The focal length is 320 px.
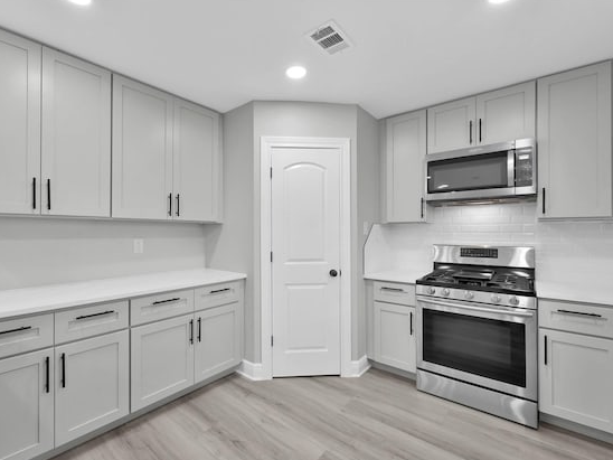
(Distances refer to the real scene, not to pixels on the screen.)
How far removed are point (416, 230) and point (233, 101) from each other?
231 cm

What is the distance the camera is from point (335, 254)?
9.88ft

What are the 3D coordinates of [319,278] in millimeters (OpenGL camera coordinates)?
(115, -450, -2999)

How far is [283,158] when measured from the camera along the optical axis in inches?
116

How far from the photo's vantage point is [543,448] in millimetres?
2111

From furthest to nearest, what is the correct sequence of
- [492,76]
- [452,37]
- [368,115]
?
[368,115], [492,76], [452,37]

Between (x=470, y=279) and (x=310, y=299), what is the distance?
1389 mm

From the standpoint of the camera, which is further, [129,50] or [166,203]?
[166,203]

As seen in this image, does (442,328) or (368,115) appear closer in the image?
(442,328)

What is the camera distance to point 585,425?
2.22m

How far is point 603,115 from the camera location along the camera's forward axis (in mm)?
2427

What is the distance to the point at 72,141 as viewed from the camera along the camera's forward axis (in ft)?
7.11

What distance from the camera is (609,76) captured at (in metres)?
2.40

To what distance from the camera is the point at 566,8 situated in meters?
1.86

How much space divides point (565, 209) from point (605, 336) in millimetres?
941

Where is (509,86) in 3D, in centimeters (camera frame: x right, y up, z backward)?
(169, 120, -276)

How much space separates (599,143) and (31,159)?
3.94 m

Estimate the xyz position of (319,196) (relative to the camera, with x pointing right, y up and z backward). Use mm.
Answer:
(114, 313, -2991)

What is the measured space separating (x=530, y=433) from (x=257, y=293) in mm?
2240

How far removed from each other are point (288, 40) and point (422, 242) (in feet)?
7.85

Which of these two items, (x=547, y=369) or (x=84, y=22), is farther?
(x=547, y=369)

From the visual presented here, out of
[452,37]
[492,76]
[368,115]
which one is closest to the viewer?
[452,37]

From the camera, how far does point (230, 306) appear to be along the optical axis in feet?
9.42
